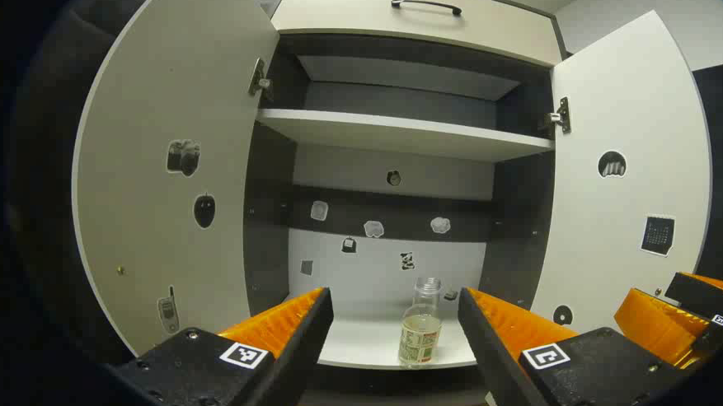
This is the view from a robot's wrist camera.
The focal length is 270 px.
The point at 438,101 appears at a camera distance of 565 millimetres.
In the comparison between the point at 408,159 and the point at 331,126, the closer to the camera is the point at 331,126.
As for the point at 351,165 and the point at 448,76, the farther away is the point at 351,165.
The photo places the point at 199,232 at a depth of 250 millimetres.
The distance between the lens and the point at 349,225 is 601 millimetres.
